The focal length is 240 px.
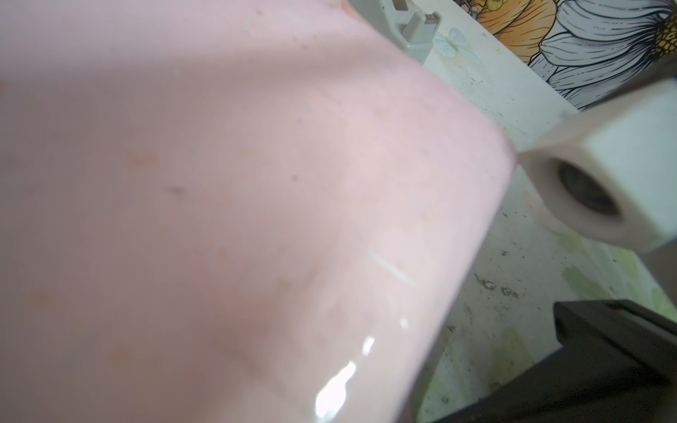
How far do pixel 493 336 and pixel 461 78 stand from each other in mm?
268

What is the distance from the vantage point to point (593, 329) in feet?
0.292

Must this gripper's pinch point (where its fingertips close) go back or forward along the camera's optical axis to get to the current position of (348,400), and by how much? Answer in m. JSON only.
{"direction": "back", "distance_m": 0.065}

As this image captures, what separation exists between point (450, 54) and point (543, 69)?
0.279 metres

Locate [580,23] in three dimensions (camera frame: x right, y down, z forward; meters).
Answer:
(0.414, -0.277, 0.391)

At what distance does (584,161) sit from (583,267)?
7.65 inches

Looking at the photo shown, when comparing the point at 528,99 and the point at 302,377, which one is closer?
the point at 302,377

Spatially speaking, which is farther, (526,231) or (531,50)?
(531,50)

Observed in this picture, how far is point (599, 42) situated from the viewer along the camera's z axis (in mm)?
385

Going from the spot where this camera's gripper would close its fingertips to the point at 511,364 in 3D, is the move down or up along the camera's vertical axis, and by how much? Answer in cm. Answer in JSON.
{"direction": "down", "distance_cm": 2.8}

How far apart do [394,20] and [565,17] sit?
16.12 inches

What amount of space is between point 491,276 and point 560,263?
0.078 metres

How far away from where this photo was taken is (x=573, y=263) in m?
0.184

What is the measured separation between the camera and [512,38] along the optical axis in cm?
45.9

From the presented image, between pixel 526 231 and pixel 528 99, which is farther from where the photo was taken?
pixel 528 99

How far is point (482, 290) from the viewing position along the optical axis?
141 millimetres

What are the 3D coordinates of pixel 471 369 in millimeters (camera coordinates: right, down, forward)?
(69, 76, 116)

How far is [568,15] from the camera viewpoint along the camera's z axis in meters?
0.399

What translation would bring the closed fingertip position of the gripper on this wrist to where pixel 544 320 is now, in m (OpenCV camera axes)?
(0.133, 0.016, 0.053)

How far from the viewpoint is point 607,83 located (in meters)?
0.396

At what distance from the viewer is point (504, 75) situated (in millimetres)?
339

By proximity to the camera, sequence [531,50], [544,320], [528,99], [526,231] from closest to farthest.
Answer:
[544,320]
[526,231]
[528,99]
[531,50]

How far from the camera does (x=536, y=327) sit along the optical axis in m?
0.142

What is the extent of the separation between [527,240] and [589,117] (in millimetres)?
151

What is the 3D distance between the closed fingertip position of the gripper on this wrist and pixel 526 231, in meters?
0.180

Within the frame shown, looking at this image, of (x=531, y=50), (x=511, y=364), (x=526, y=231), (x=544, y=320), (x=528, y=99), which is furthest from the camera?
(x=531, y=50)

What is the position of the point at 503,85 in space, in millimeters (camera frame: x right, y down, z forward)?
(235, -149, 321)
